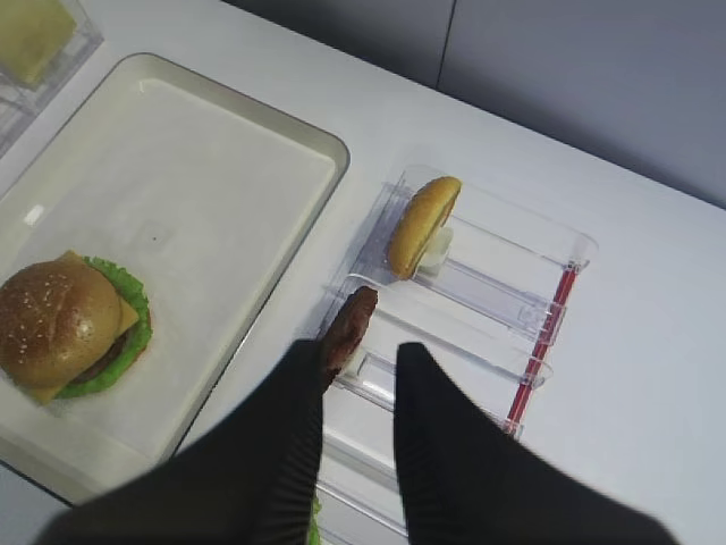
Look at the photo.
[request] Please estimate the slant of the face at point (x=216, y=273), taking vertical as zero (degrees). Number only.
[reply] 89
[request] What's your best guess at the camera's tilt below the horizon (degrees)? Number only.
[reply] 70
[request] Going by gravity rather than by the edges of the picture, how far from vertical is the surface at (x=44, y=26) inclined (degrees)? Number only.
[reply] 13
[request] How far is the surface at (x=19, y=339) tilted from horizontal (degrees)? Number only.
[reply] 13
